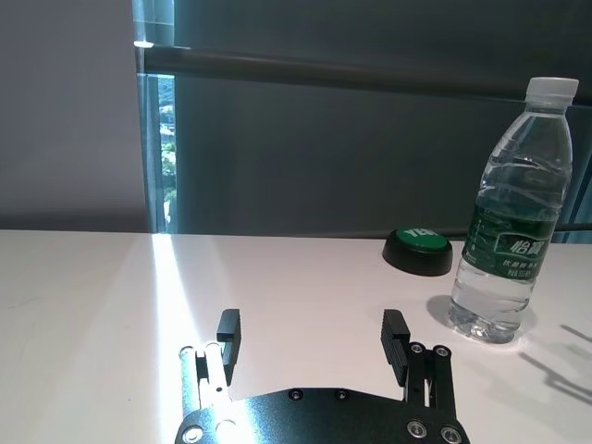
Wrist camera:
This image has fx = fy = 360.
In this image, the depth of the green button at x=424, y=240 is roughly 45.2 centimeters.
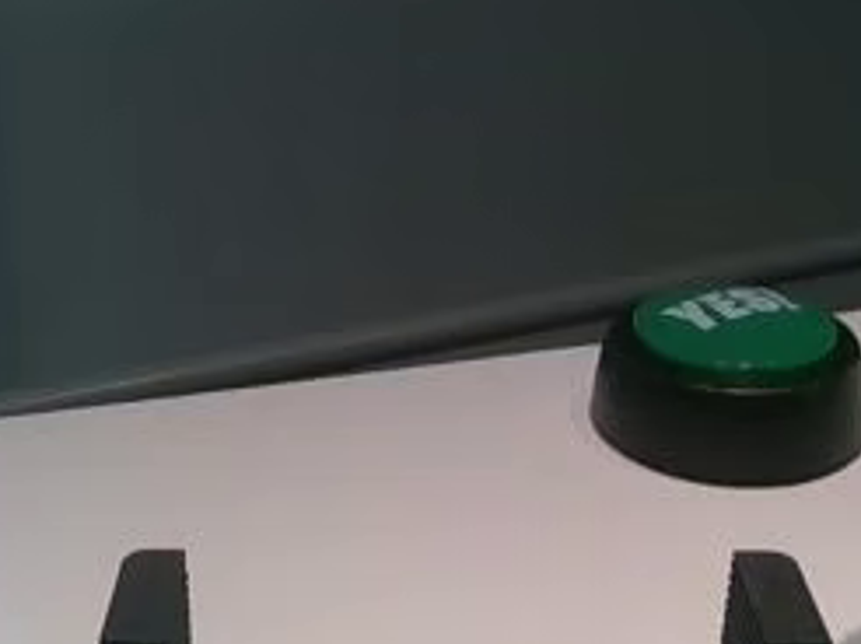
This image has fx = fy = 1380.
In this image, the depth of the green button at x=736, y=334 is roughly 42.2 centimeters.
